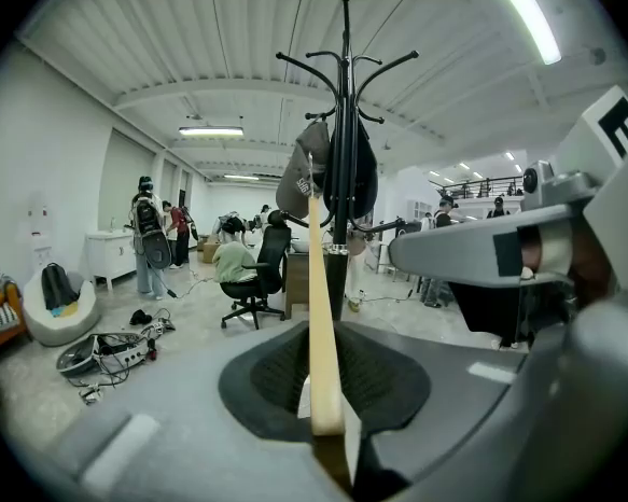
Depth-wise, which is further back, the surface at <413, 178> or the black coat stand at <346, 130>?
surface at <413, 178>
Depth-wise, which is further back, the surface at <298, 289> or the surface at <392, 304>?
surface at <392, 304>
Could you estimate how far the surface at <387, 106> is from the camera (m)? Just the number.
1.8
